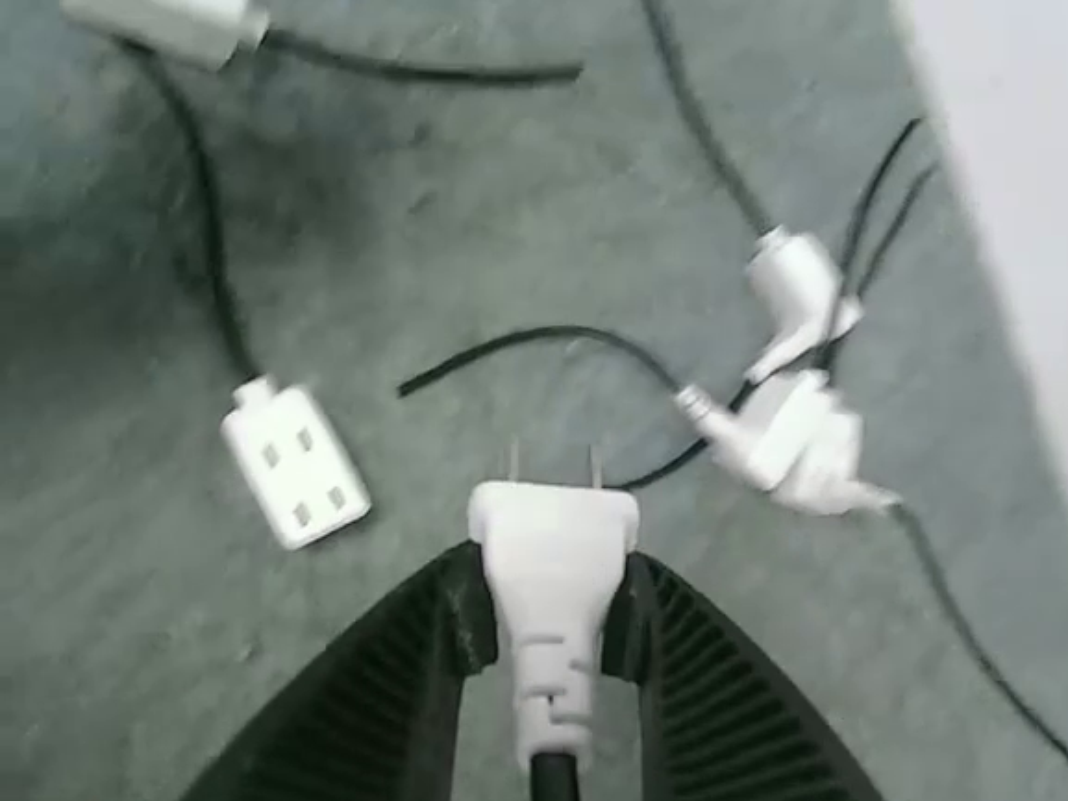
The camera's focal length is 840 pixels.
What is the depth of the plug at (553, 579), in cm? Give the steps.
Physical size ≈ 4.1 cm
Opposite edges: (553, 485), (553, 750)
Size in pixels = 750 - 485 = 265 px
Depth = focal length × physical size / size in pixels = 840 × 4.1 / 265 = 13.0 cm
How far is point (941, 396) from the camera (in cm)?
45.2
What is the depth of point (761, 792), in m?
0.09
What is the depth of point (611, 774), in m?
0.34
